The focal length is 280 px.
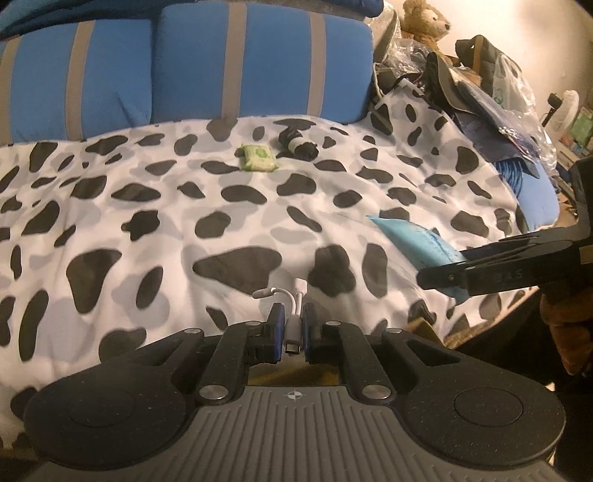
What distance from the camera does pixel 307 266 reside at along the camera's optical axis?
0.344 metres

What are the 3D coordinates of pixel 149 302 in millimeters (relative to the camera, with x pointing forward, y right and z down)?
(260, -154, 58)

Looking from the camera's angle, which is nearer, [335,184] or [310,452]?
[310,452]

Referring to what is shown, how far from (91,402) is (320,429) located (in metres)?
0.054

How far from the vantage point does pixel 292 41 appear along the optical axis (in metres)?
0.545

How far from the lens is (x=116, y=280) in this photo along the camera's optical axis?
10.59 inches

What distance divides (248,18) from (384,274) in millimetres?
643

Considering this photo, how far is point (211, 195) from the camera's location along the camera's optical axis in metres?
0.423

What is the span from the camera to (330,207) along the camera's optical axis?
1.456 feet

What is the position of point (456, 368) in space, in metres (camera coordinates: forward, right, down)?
(0.061, 0.044, 0.033)

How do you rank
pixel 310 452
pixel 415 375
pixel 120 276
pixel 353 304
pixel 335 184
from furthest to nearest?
pixel 335 184
pixel 353 304
pixel 120 276
pixel 415 375
pixel 310 452

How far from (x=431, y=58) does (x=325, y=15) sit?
0.371 meters

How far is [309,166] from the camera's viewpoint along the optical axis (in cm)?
51.8

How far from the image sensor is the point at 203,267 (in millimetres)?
313

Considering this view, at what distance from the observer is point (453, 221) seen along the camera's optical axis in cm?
46.7

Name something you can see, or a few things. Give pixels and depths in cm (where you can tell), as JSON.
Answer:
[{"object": "white band", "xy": [293, 142]}, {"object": "small green tissue pack", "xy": [257, 158], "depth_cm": 49.7}, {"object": "cow-print blanket", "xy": [148, 207], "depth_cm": 36.7}, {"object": "teddy bear", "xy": [424, 22]}, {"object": "white cable adapter", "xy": [291, 296]}]

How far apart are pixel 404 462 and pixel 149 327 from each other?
0.273 meters

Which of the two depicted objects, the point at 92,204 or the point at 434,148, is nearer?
the point at 92,204
